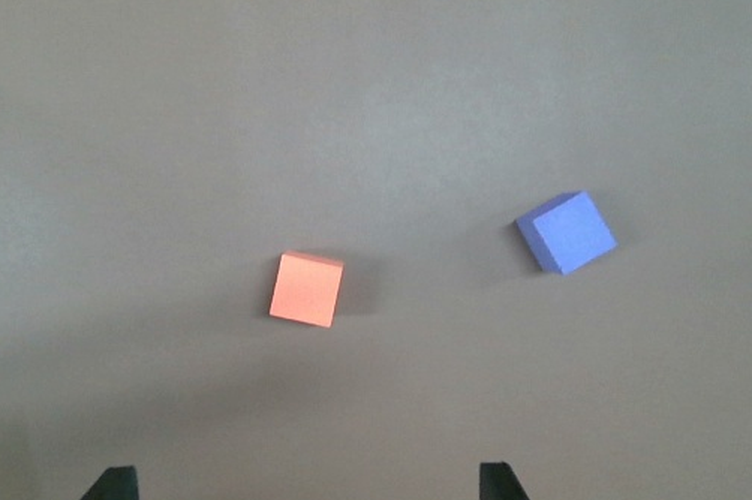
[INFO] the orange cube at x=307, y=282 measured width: 58mm
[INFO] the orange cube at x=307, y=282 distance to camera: 548mm
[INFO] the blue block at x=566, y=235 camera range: 546mm
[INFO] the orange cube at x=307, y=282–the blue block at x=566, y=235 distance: 248mm
